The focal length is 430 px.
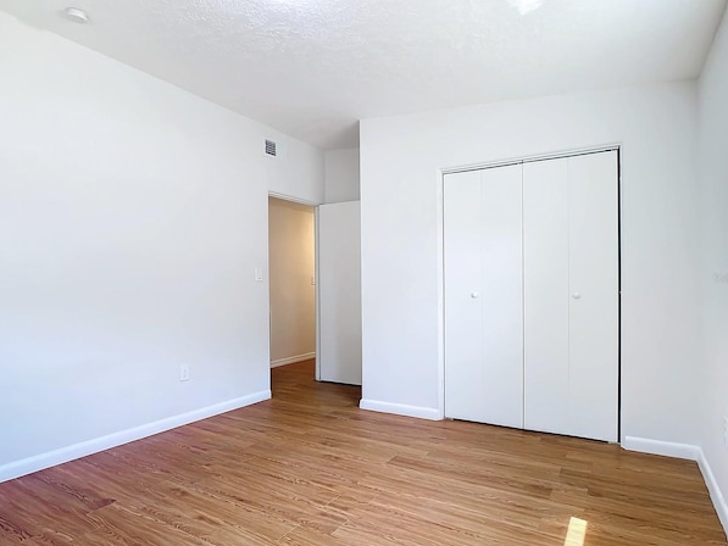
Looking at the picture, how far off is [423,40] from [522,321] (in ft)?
6.67

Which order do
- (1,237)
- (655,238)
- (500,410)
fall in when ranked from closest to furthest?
(1,237)
(655,238)
(500,410)

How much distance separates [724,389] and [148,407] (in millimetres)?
3434

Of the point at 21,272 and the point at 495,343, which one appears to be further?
the point at 495,343

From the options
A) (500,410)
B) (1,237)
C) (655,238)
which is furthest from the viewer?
(500,410)

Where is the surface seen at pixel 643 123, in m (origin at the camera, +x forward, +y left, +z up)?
(2.86, -1.85, 0.99)

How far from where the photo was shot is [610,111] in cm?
296

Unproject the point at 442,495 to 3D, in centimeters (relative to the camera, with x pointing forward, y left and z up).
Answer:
(221, -40, -114)

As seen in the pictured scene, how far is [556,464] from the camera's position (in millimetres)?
2583

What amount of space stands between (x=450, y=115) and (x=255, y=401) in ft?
9.89

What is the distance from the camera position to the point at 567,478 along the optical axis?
2.40 meters

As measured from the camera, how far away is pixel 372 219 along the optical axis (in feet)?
12.4

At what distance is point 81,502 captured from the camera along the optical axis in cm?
216

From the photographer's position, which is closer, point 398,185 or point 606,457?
point 606,457

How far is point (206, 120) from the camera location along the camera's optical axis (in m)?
3.53

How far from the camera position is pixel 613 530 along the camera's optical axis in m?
1.88

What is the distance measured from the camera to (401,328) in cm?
365

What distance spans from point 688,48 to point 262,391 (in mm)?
4018

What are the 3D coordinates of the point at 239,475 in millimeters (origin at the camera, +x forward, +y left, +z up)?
(2449, 704, -1152)

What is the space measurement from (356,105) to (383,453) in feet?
8.65

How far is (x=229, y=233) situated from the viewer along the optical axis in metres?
3.74

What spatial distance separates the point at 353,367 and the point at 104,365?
251 centimetres

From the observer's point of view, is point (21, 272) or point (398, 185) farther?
point (398, 185)
